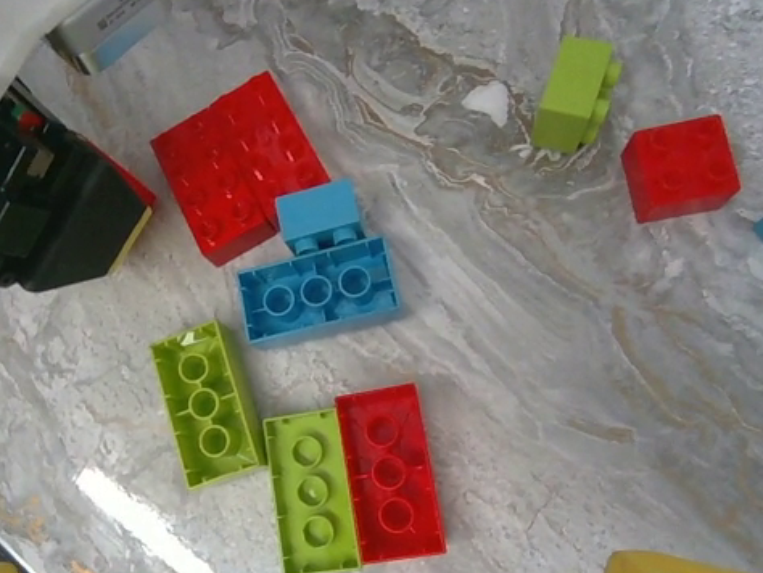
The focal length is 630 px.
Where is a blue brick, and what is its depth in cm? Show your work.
Location: (325, 292)
Endpoints: (244, 310), (391, 275)
Size in pixels = √((391 − 244)² + (310 − 275)²) = 151 px
Actual size ≈ 6.2 cm
Depth = focal length × actual size ÷ size in pixels = 630 × 6.2 ÷ 151 = 25.9 cm
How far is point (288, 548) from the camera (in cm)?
25.2
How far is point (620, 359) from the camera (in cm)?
24.7
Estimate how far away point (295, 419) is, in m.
0.263
